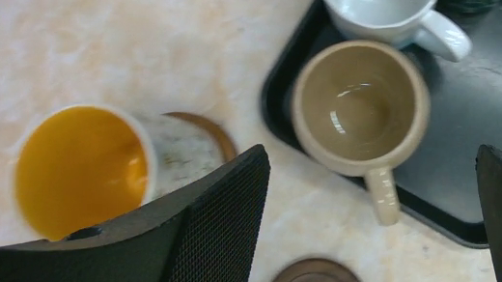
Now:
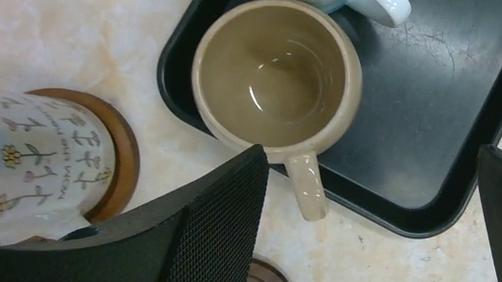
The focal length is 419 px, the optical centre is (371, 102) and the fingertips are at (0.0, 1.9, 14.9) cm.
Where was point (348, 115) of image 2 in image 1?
[418, 136]
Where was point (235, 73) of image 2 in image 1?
[320, 101]
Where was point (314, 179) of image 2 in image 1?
[388, 189]
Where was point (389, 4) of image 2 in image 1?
[452, 43]
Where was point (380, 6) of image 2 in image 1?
[444, 44]
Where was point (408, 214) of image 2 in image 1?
[469, 228]
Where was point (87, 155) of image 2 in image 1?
[206, 165]
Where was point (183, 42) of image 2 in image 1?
[281, 75]
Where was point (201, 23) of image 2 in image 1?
[294, 59]
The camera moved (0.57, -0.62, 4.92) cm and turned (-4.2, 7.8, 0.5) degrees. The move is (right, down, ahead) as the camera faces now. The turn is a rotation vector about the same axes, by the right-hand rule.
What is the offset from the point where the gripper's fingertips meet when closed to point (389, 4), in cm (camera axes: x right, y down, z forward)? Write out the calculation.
In image 1: (452, 43)
Lens distortion: small
Corrected for the turn = (452, 43) rotated by (4.2, -7.8, -0.5) degrees = (394, 12)
Disparity in y = 12 - 4 = 8 px, too small to triangulate
Depth by eye ~ 24.8 cm
Right of the camera = (x - centre x) * depth / focal length = (389 - 371) * 24.8 / 419 = 1.1 cm
Down from the camera = (y - centre y) * depth / focal length = (4 - 102) * 24.8 / 419 = -5.8 cm
From the fingertips = (right, down, depth) - fingertips = (1.1, -5.8, 24.8) - (0.0, 1.9, 14.9) = (1.1, -7.7, 9.9) cm
Is that point where the fingertips would close? no
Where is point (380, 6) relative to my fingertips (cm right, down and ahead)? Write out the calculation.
In image 1: (444, 44)
Lens distortion: small
Corrected for the turn = (444, 44) rotated by (4.2, -7.8, -0.5) degrees = (386, 13)
Disparity in y = 13 - 6 = 7 px, too small to triangulate
Depth by eye ~ 25.3 cm
Right of the camera = (x - centre x) * depth / focal length = (380 - 371) * 25.3 / 419 = 0.5 cm
Down from the camera = (y - centre y) * depth / focal length = (6 - 102) * 25.3 / 419 = -5.8 cm
From the fingertips = (right, down, depth) - fingertips = (0.5, -5.8, 25.3) - (0.0, 1.9, 14.9) = (0.5, -7.7, 10.4) cm
Is that point where the fingertips would close? no
